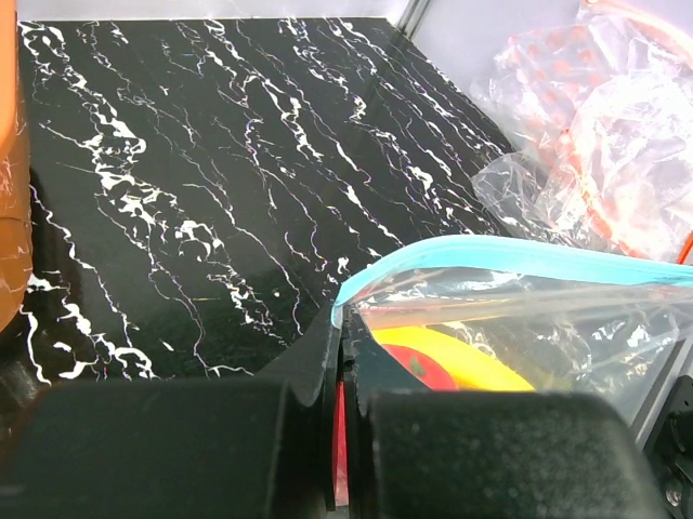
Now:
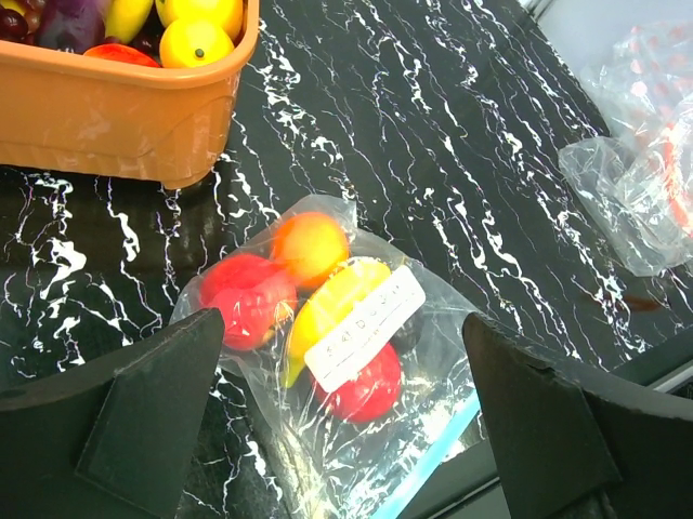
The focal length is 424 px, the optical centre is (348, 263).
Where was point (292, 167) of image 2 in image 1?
[153, 273]
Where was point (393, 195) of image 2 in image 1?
[299, 279]
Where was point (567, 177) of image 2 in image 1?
[487, 206]
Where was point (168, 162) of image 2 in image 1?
out of view
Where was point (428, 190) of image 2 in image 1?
[341, 261]
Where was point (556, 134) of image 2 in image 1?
[462, 159]
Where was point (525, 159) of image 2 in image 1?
[440, 194]
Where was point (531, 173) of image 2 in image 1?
[449, 209]
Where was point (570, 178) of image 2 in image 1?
[489, 206]
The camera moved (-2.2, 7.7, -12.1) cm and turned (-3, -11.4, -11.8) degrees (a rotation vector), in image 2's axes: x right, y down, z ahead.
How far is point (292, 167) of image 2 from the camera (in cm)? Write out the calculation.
Match in image 1: (153, 273)
Lens distortion: small
With the camera's turn undone = (153, 273) rotated by (3, 11.4, 11.8) degrees = (251, 222)
Shift in y = 222 - 167 = 55 px
Pixels from centre = 222 - 263 = -41 px
Depth = (focal length × move down - pixels from centre × move ahead) / shift = (424 × 7.7 - (-41) × (-12.1)) / 55 = (3264.8 - 496.1) / 55 = 2768.7 / 55 = 50.3 cm
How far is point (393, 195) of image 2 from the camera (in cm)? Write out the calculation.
Match in image 1: (299, 279)
Lens distortion: small
With the camera's turn undone = (299, 279) rotated by (3, 11.4, 11.8) degrees = (383, 255)
Shift in y = 255 - 195 = 60 px
Pixels from centre = 255 - 263 = -8 px
Depth = (focal length × move down - pixels from centre × move ahead) / shift = (424 × 7.7 - (-8) × (-12.1)) / 60 = (3264.8 - 96.8) / 60 = 3168 / 60 = 52.8 cm
